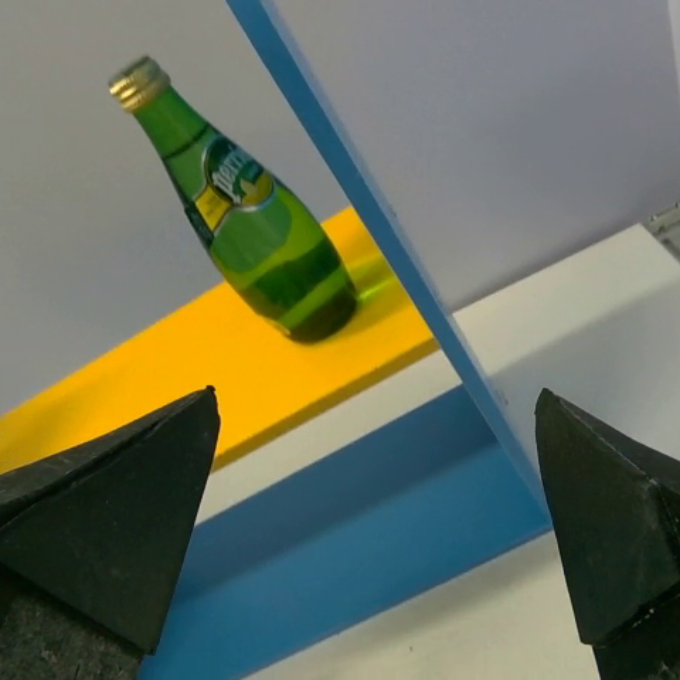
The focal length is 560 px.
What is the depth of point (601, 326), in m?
0.62
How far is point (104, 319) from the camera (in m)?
0.68
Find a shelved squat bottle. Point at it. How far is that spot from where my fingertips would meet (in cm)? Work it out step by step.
Where the fingertips would meet: pixel (374, 406), depth ≈ 14.9 cm
Shelved squat bottle: pixel (271, 248), depth ≈ 32.3 cm
Ahead = object depth − fingertip depth = 32.3 − 14.9 = 17.4 cm
Right of the fingertips ≈ -6.6 cm
Down from the fingertips ≈ -7.0 cm
Straight-line distance = √(ahead² + right² + down²) = √(17.4² + (-6.6)² + (-7.0)²) = 19.9 cm
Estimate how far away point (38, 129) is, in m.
0.53
